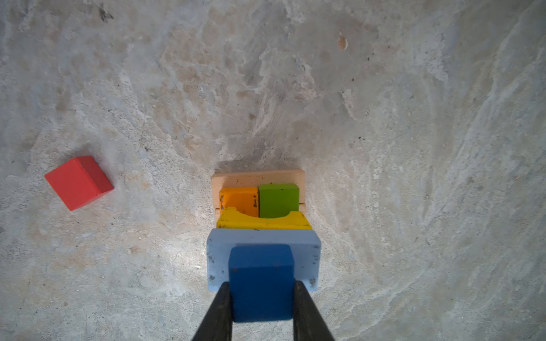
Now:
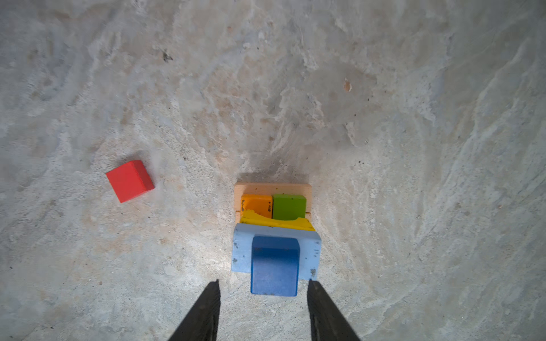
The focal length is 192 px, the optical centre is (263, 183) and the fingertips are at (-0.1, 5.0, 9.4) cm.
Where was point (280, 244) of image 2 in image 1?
[267, 256]
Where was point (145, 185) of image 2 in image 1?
[98, 187]
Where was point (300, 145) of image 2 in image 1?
[288, 122]
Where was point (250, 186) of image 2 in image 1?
[230, 178]
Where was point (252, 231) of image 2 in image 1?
[232, 239]
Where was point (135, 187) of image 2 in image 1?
[87, 190]
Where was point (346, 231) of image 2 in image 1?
[346, 219]
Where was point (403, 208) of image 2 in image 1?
[410, 188]
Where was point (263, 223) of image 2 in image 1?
[246, 226]
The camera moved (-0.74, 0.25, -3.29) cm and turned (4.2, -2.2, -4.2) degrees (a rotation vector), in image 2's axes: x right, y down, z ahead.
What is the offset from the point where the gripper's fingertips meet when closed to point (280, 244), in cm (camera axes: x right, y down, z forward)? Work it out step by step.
Match in image 1: (267, 256)
Lens distortion: small
Corrected for the turn = (267, 256) rotated by (-4.2, 2.2, 4.2) degrees = (269, 273)
Parallax in y = 273 - 244 = 29 px
Pixels from centre = 273 - 183 = 90 px
Depth = (focal length * move down - pixels from centre * move ahead) / parallax = (192 * 0.25 - 90 * (-3.29)) / 29 = (48 - (-296.1)) / 29 = 344.1 / 29 = 11.9 cm
Right of the camera ~ 1.1 cm
Down from the camera ~ 3.5 cm
From the fingertips = (right, down, depth) - fingertips = (1.1, 3.5, 11.9) - (-0.1, 5.0, 9.4) = (1.2, -1.5, 2.5) cm
If I closed now, would that point be between the fingertips? no
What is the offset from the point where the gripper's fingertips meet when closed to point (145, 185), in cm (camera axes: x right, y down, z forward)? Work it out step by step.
Match in image 1: (98, 187)
Lens distortion: small
Corrected for the turn = (98, 187) rotated by (-4.2, 2.2, 4.2) degrees = (110, 189)
Parallax in x = 110 - 145 = -35 px
Pixels from centre = 110 - 263 = -153 px
Depth = (focal length * move right - pixels from centre * move ahead) / parallax = (192 * (-0.74) - (-153) * (-3.29)) / (-35) = (-142.08 - 503.37) / (-35) = -645.45 / (-35) = 18.4 cm
Right of the camera = (x - centre x) * depth / focal length = (145 - 263) * 18.4 / 192 = -11.3 cm
Down from the camera = (y - centre y) * depth / focal length = (185 - 183) * 18.4 / 192 = 0.2 cm
From the fingertips = (right, down, depth) - fingertips = (-11.3, 0.2, 18.4) - (-0.1, 5.0, 9.4) = (-11.2, -4.8, 9.0) cm
If I closed now, would that point be between the fingertips? no
